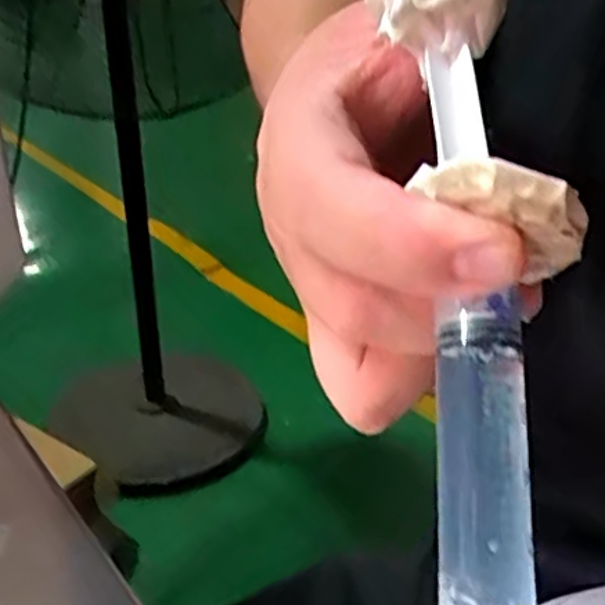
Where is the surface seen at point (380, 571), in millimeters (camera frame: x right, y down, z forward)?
(47, 162, 473)

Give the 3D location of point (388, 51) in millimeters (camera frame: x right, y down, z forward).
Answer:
(21, -60, 185)

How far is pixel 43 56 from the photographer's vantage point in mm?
1138

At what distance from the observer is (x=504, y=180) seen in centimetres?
13.2

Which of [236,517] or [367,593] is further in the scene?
[236,517]

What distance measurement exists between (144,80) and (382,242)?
1113 mm

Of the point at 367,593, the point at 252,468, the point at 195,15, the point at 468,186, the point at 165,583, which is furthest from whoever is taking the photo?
the point at 252,468

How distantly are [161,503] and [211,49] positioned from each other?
2.682 ft

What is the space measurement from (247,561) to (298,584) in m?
1.056

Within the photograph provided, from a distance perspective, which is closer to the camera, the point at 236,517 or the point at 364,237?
the point at 364,237

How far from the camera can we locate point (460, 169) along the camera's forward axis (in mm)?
135

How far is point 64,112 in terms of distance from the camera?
1.332 metres

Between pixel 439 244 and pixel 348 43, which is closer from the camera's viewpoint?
pixel 439 244

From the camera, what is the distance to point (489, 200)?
13.2cm

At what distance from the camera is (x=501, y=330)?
144 mm

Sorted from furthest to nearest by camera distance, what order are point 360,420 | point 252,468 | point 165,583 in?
point 252,468
point 165,583
point 360,420

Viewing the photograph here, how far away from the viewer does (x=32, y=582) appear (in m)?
0.289

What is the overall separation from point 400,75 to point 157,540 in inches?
53.89

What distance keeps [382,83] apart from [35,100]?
43.52 inches

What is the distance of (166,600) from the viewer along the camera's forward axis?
1.417 metres

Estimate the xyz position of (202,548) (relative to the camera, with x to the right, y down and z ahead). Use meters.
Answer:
(-0.187, 0.463, 1.484)

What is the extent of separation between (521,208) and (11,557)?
0.822 feet

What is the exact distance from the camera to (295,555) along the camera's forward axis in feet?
5.133
